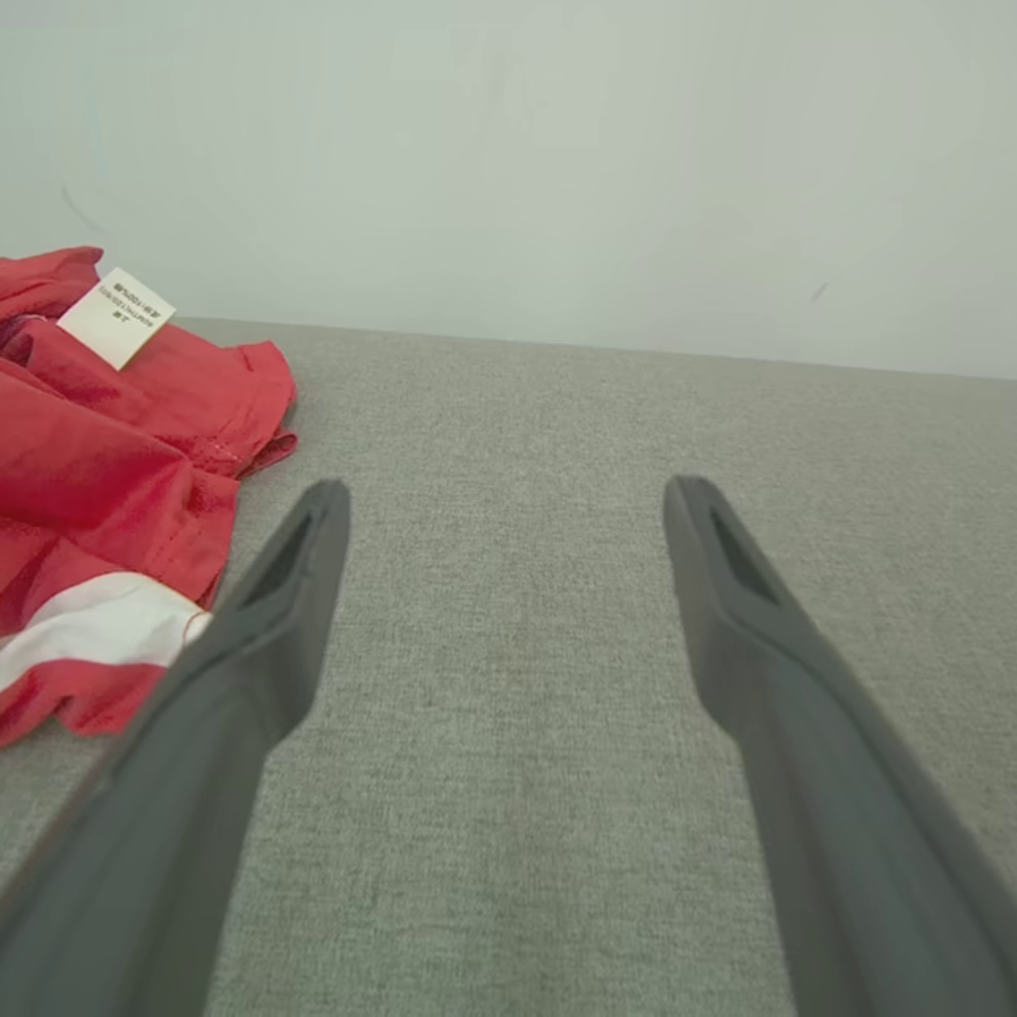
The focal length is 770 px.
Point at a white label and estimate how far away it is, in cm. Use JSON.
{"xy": [117, 317], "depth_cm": 29.2}
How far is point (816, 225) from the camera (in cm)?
60.7
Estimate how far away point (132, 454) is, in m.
0.257
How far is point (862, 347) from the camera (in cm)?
65.7
